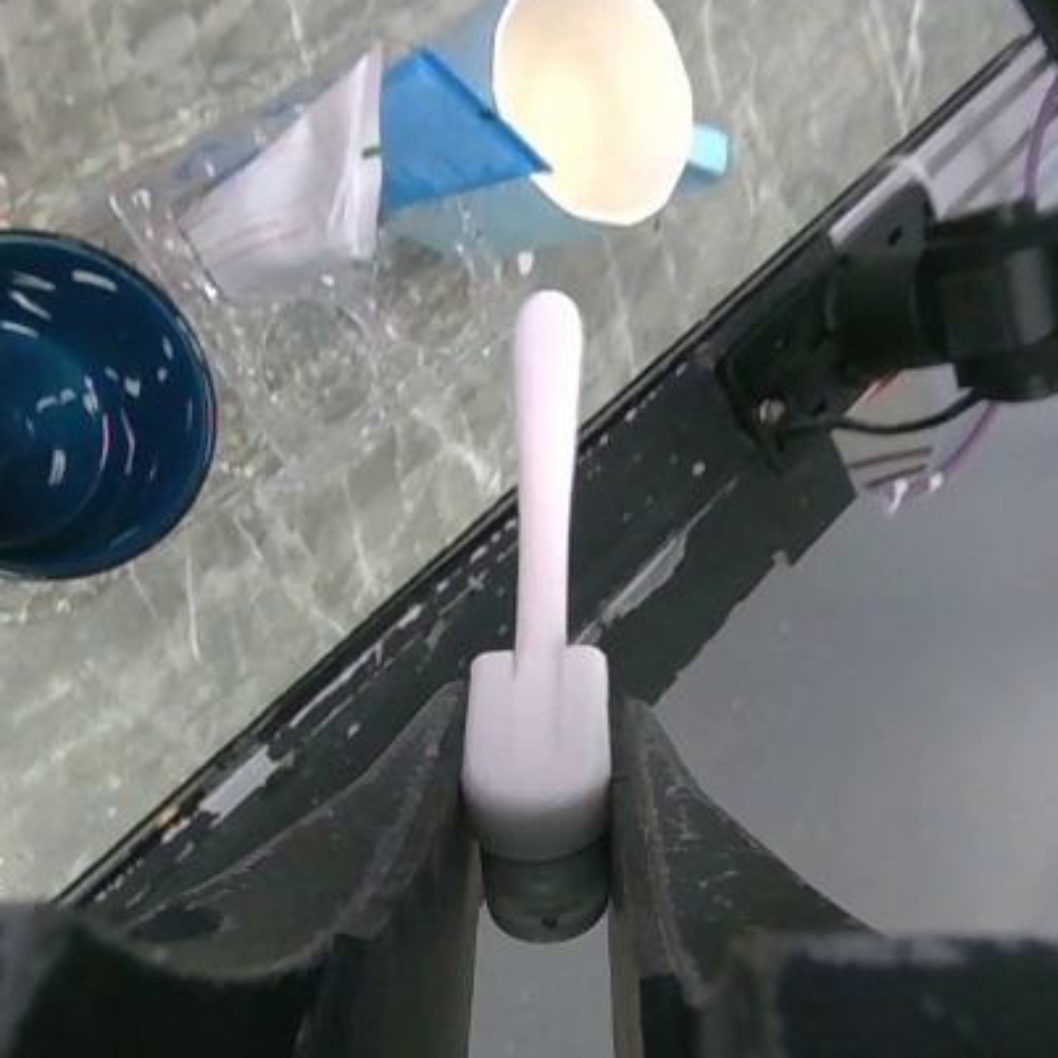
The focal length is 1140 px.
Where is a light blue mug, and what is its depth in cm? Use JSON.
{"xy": [559, 48], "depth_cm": 37.8}
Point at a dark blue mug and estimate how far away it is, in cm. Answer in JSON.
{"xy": [25, 398], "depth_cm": 35.6}
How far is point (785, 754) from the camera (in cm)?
59.1
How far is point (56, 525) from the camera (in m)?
0.358
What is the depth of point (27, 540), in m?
0.353
